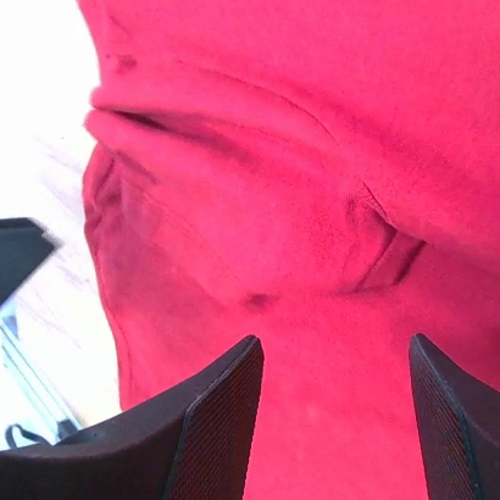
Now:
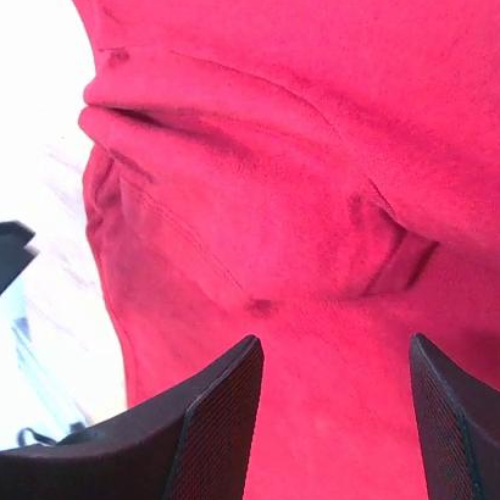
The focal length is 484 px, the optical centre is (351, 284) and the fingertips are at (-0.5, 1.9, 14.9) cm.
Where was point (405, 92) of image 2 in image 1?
[397, 105]
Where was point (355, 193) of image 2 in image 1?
[350, 195]
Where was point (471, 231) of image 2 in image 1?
[454, 231]
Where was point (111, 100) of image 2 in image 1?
[118, 104]
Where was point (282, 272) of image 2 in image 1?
[279, 268]
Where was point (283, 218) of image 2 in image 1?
[282, 217]
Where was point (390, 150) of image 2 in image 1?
[384, 157]
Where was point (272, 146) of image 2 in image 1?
[273, 152]
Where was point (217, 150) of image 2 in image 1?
[220, 154]
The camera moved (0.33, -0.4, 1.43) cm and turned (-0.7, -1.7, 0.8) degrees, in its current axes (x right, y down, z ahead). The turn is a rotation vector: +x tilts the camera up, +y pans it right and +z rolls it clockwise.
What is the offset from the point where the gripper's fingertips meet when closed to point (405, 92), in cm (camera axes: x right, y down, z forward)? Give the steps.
Match in image 1: (397, 105)
Lens distortion: small
With the camera's turn undone = (397, 105) rotated by (0.7, 1.7, -0.8) degrees = (409, 97)
Shift in y = 97 - 92 = 5 px, too small to triangulate
Estimated depth ≈ 15.2 cm
Right of the camera = (x - centre x) * depth / focal length = (405 - 351) * 15.2 / 484 = 1.7 cm
Down from the camera = (y - centre y) * depth / focal length = (92 - 284) * 15.2 / 484 = -6.0 cm
Offset = (right, down, depth) - fingertips = (1.7, -6.0, 15.2) - (-0.5, 1.9, 14.9) = (2.2, -7.9, 0.3) cm
Would closing now pinch that exact spot? no
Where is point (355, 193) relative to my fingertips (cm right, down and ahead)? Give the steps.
Match in image 1: (350, 195)
Lens distortion: small
With the camera's turn undone = (350, 195) rotated by (0.7, 1.7, -0.8) degrees = (363, 189)
Shift in x = 363 - 355 = 8 px, too small to triangulate
Estimated depth ≈ 16.5 cm
Right of the camera = (x - centre x) * depth / focal length = (355 - 351) * 16.5 / 484 = 0.1 cm
Down from the camera = (y - centre y) * depth / focal length = (193 - 284) * 16.5 / 484 = -3.1 cm
Offset = (right, down, depth) - fingertips = (0.1, -3.1, 16.5) - (-0.5, 1.9, 14.9) = (0.6, -5.0, 1.6) cm
Would closing now pinch that exact spot? no
